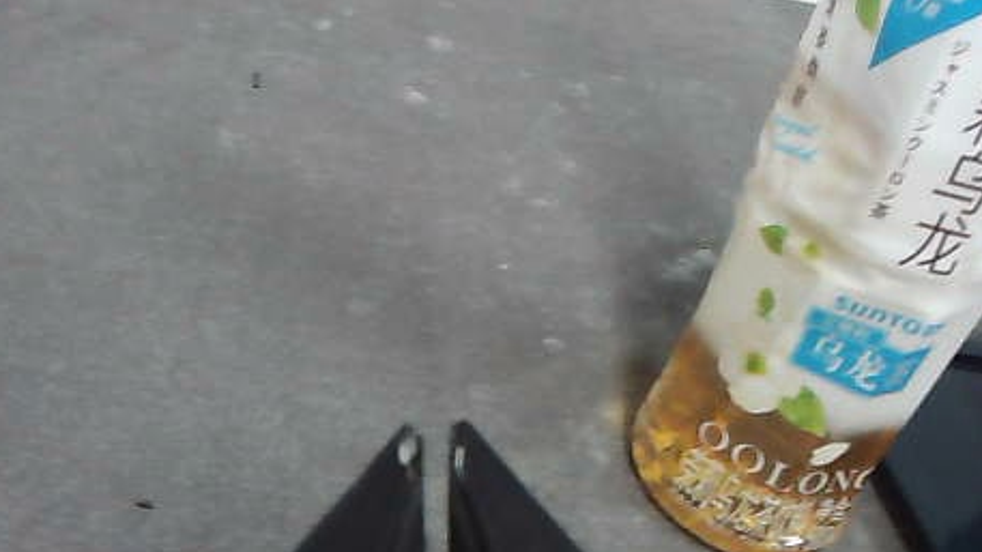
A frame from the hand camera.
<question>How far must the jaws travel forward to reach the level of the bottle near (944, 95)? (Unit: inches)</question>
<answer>~3.7 inches</answer>
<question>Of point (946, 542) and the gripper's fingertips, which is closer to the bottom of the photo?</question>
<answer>point (946, 542)</answer>
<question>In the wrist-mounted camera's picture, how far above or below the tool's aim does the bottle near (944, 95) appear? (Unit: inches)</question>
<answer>up by 1.0 inches</answer>
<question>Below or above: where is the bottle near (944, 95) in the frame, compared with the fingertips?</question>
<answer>above</answer>
